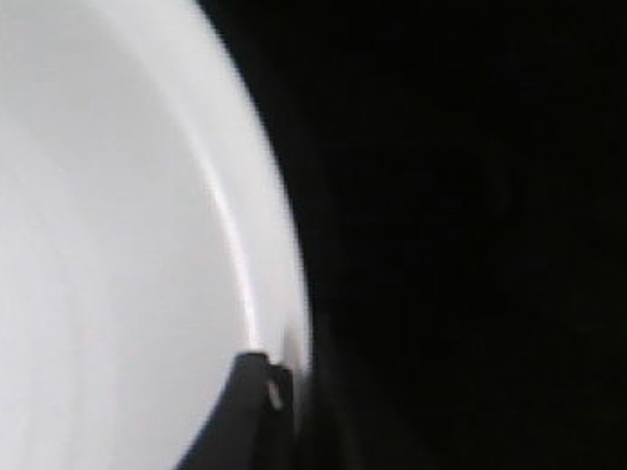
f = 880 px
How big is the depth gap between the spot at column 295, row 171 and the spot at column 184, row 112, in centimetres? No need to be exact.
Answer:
2 centimetres
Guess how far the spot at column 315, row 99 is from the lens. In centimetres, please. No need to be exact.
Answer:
14 centimetres
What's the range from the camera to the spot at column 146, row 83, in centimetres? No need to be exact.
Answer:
12 centimetres
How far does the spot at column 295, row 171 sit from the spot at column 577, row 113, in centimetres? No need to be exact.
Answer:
5 centimetres
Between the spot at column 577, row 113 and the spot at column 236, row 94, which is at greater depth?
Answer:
the spot at column 577, row 113
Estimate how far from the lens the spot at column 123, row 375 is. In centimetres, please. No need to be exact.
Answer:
13 centimetres
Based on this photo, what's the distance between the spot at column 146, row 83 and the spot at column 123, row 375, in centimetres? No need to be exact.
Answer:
4 centimetres
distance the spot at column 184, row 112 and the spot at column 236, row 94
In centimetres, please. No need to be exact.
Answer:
1 centimetre
